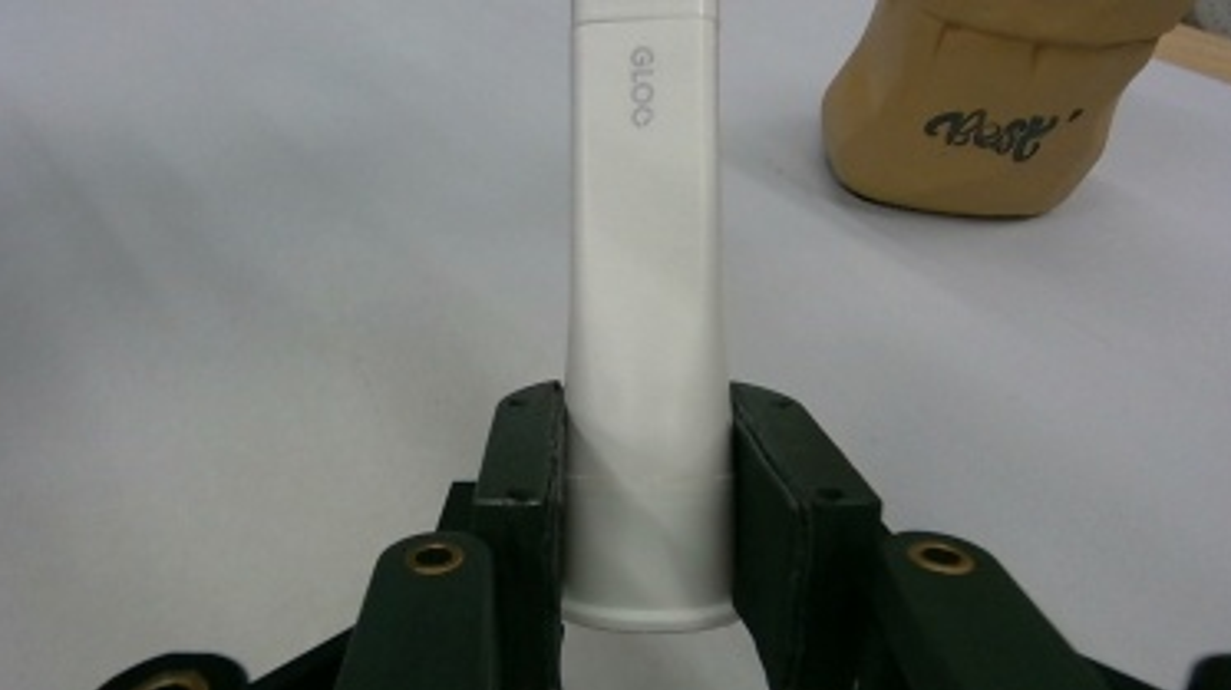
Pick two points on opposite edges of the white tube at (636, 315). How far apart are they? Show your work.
Physical span ≈ 1.6 cm
Edge pixels: (572, 315), (721, 315)
Span in pixels = 721 − 572 = 149 px
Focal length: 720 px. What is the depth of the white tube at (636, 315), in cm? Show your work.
Distance from the camera = focal length × physical span ÷ span in pixels = 720 × 1.6 ÷ 149 = 7.7 cm
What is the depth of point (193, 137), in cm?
26.3
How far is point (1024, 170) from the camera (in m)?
0.208
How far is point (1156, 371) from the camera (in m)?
0.188
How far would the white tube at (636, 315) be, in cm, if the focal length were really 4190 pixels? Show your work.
Distance from the camera = focal length × physical span ÷ span in pixels = 4190 × 1.6 ÷ 149 = 45.0 cm
